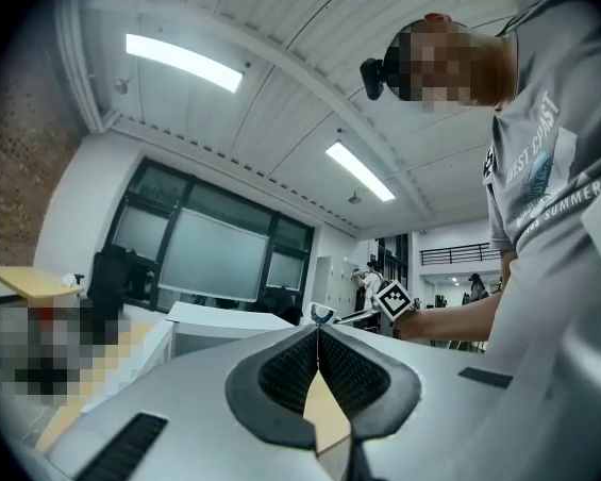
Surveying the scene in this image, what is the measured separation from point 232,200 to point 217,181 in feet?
1.57

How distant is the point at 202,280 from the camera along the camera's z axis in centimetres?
246.9

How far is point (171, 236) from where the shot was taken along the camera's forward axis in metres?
2.28

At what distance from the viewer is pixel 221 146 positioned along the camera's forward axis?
2.21 m

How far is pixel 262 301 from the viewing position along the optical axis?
4.354ft

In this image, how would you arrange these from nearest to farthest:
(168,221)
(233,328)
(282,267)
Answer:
1. (233,328)
2. (168,221)
3. (282,267)

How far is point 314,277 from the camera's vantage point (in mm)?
3214

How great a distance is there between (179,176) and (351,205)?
335.5cm

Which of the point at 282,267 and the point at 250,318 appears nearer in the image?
the point at 250,318

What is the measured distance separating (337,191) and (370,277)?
5.675 feet

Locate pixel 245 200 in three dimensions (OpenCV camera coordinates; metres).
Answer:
(-1.103, -0.792, 3.115)

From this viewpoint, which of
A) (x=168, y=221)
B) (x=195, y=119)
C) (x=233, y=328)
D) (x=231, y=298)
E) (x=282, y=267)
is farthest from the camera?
(x=282, y=267)

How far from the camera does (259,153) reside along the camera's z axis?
2293 mm

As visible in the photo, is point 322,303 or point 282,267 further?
point 282,267

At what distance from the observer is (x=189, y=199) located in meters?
2.57

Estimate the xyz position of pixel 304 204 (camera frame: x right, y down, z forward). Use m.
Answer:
(0.083, -0.746, 3.322)

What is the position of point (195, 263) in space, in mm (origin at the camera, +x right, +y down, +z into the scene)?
(-1751, 366, 2446)

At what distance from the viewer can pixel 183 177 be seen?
2.48m

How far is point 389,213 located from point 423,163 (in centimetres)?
154.1

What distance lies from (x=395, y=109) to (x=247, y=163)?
226.6 cm

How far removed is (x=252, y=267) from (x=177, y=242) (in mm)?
1379

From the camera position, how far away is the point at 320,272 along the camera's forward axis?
3.10 metres

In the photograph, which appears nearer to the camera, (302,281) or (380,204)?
(380,204)
